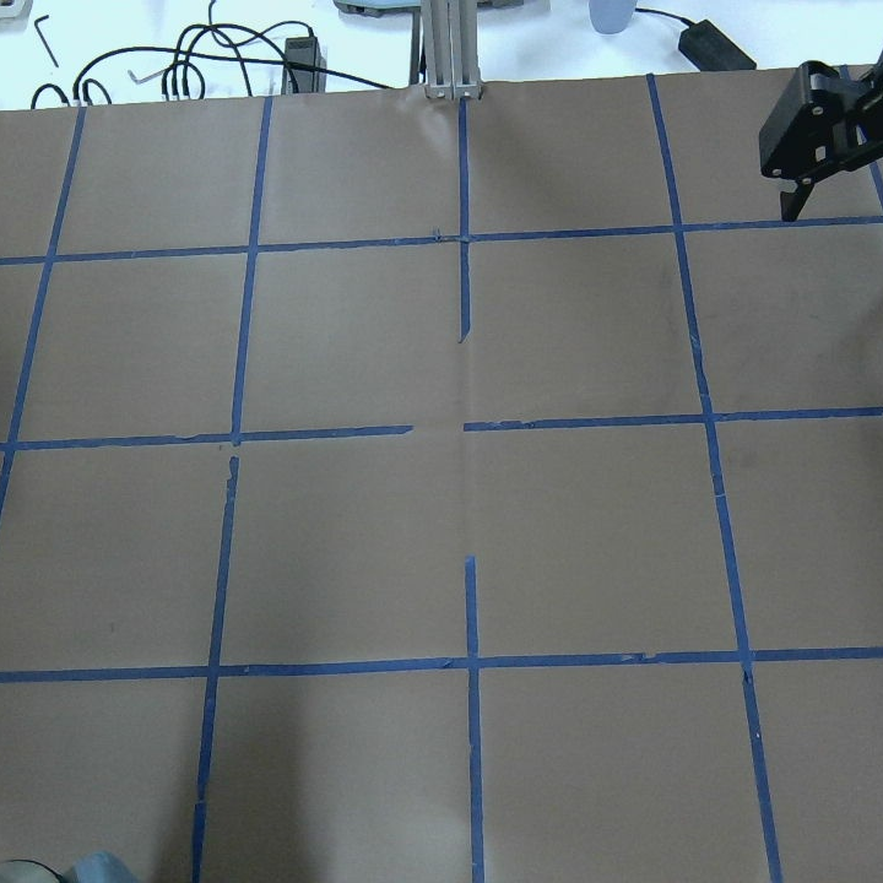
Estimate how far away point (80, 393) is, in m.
0.93
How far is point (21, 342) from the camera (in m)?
0.95
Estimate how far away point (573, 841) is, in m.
0.72
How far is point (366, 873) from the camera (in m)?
0.72
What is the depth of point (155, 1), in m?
1.29
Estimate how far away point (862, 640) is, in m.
0.77
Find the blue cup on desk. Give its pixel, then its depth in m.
(607, 16), 1.184 m
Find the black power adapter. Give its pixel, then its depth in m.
(702, 44), 1.168 m
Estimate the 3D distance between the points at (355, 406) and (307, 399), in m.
0.05
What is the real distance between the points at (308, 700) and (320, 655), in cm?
4.2
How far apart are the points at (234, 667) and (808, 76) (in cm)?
66.0
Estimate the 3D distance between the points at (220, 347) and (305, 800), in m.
0.48
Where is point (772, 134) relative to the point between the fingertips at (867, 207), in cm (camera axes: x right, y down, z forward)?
-7.3, -2.9, -4.3
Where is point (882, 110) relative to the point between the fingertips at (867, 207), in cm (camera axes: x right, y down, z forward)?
-3.6, -2.4, -8.8
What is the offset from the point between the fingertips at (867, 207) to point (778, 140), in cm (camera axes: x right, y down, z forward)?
-7.6, -1.9, -6.0
